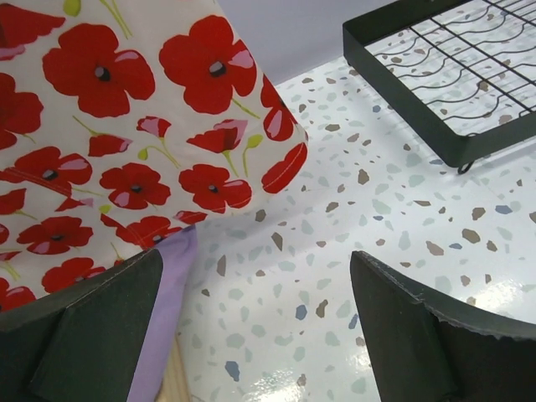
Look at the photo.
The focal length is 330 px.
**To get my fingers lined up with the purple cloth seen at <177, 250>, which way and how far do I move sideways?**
left: 9.4cm

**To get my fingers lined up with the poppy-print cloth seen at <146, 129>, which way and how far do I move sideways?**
left: 8.9cm

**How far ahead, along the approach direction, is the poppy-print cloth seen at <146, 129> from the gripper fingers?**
about 12.9cm

